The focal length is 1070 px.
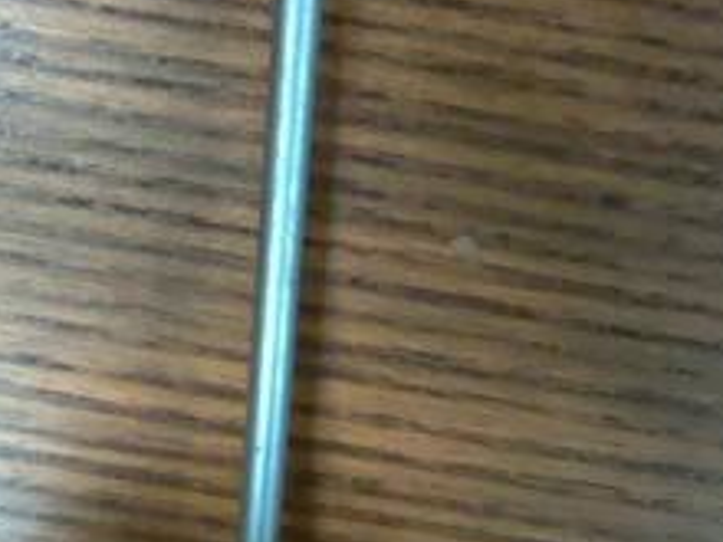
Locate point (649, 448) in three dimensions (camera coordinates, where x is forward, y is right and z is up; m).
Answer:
(0.089, 0.023, -0.015)

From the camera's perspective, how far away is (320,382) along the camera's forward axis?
8.6 cm

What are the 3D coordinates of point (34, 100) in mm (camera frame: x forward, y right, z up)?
(79, -25, 13)

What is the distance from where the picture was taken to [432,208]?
83 mm

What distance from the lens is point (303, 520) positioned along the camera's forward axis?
0.293 feet

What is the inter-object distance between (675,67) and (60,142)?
0.046 metres

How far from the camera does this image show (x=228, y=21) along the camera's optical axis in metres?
0.079

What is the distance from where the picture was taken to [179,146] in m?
0.081

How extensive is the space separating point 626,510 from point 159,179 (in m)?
0.047

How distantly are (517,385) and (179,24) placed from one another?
38mm

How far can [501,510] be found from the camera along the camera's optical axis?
0.090 meters

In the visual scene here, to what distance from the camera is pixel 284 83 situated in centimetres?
7.5

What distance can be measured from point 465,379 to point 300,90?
0.088ft

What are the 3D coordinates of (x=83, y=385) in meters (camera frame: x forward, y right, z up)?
(0.085, -0.023, -0.009)

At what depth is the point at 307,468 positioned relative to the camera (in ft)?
0.289

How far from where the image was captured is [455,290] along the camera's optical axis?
0.277 feet
